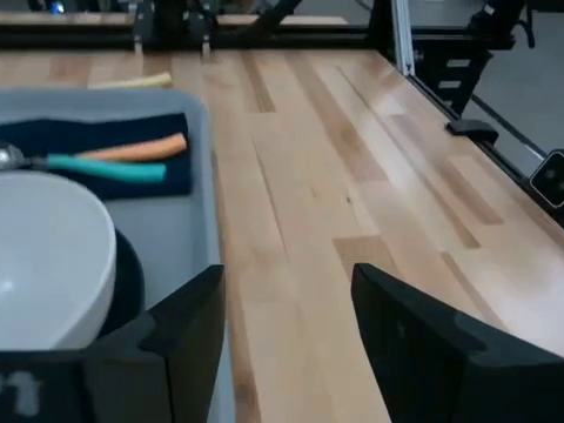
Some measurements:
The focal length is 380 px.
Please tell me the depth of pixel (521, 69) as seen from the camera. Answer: 3.235 metres
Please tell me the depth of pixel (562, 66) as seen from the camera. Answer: 3.393 metres
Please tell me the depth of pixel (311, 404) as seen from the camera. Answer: 0.231 metres
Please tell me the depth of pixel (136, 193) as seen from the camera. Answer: 0.344 metres
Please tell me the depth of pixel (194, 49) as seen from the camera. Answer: 0.629 metres
